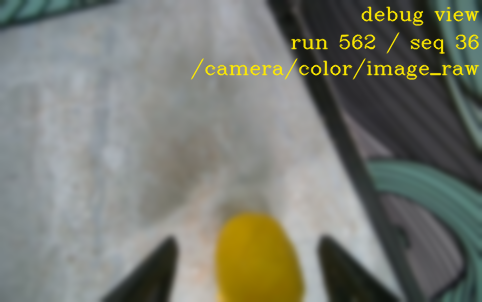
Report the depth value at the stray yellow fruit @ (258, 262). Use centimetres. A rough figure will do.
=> 8 centimetres from the camera.
